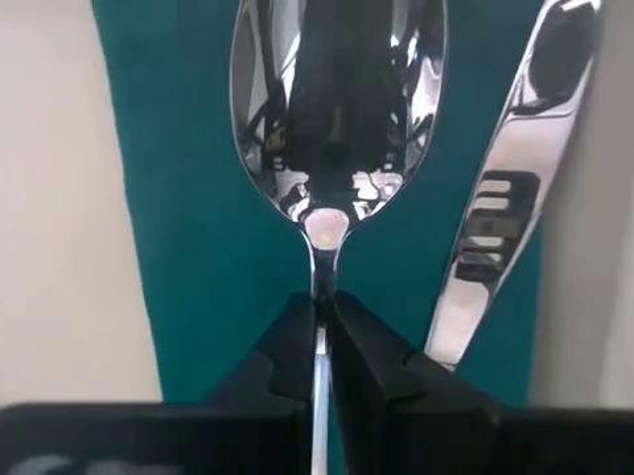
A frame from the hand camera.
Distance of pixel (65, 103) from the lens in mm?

~129mm.

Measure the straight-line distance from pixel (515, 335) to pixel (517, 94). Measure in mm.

~68mm.

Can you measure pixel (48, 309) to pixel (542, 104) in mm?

~171mm.

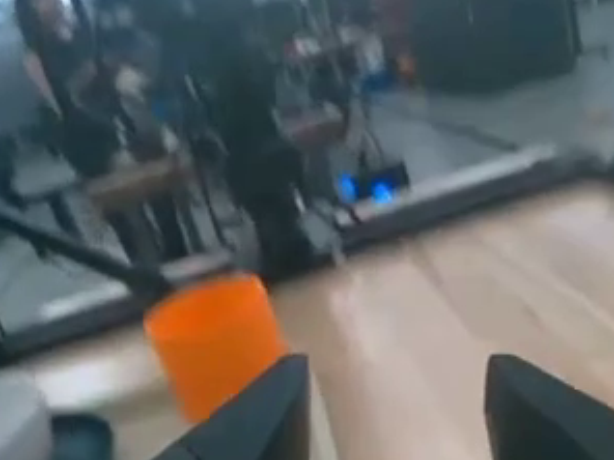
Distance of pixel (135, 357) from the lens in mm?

~675mm.

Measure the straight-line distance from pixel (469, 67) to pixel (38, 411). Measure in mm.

~4032mm.

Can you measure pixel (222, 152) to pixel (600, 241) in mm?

~374mm.

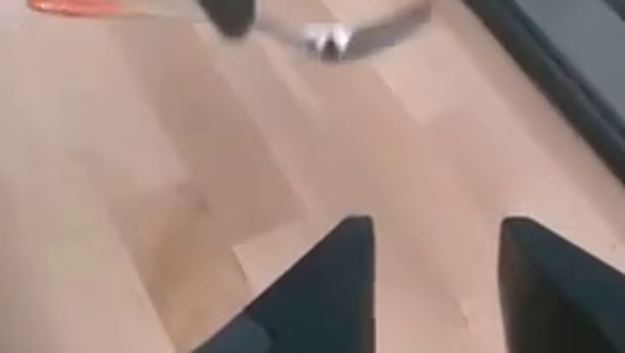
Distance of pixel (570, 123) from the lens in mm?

~493mm.

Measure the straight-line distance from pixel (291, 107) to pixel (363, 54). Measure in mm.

~72mm.

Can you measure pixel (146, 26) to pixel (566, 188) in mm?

~281mm.

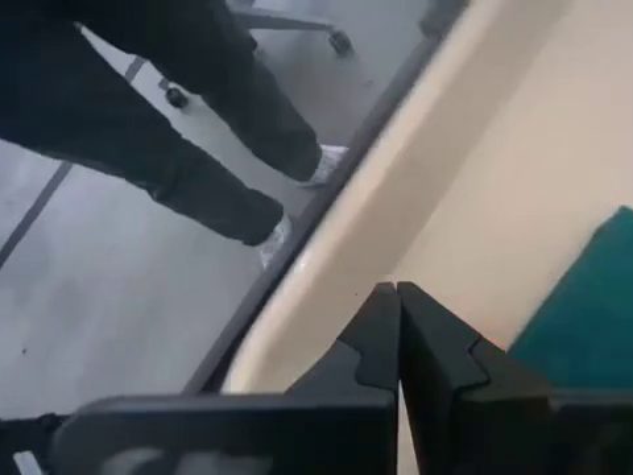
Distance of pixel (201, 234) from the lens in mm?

~1254mm.

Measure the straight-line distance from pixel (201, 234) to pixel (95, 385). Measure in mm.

~532mm.

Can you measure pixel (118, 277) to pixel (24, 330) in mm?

~428mm.

